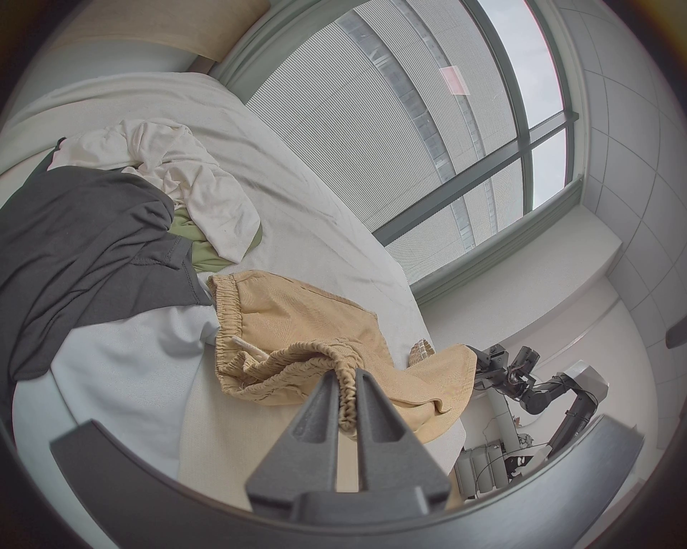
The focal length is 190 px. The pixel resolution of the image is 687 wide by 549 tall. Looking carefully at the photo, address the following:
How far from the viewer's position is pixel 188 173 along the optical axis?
192 millimetres

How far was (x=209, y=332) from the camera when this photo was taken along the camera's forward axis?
160 millimetres

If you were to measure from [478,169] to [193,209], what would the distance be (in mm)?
1760

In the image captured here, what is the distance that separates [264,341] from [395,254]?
1573 mm

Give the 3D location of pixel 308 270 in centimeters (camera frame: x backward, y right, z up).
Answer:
(-41.7, -7.7, 0.9)

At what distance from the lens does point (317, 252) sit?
0.492m

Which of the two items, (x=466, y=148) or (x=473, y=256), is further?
(x=473, y=256)

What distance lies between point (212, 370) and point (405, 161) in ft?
4.790

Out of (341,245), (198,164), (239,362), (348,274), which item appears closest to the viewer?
(239,362)

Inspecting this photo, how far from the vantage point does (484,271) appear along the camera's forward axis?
175.3cm

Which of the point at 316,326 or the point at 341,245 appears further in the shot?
the point at 341,245

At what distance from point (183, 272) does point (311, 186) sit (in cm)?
74.9

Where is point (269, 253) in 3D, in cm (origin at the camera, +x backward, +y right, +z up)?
(-33.9, -14.0, 4.0)

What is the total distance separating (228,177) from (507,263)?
246.5 cm

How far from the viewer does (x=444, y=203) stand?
128.6 centimetres

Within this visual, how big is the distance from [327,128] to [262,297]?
1151 mm

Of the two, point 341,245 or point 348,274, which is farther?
point 341,245

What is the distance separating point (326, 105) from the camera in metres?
0.832

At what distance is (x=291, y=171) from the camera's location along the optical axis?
67.3 cm

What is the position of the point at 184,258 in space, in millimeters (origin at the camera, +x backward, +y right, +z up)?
(-173, -183, 19)

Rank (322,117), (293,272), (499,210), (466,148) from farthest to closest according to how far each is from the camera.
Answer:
(499,210)
(466,148)
(322,117)
(293,272)

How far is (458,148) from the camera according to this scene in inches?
43.25

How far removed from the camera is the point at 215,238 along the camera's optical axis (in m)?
0.226
